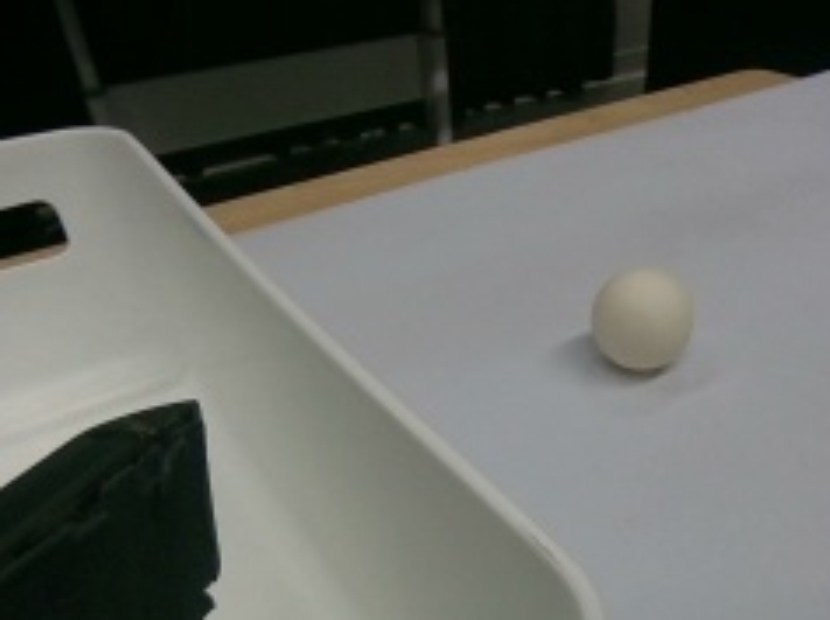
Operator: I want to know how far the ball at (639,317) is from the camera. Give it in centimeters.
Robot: about 28.7 cm
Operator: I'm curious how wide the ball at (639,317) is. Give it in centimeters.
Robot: about 3.9 cm
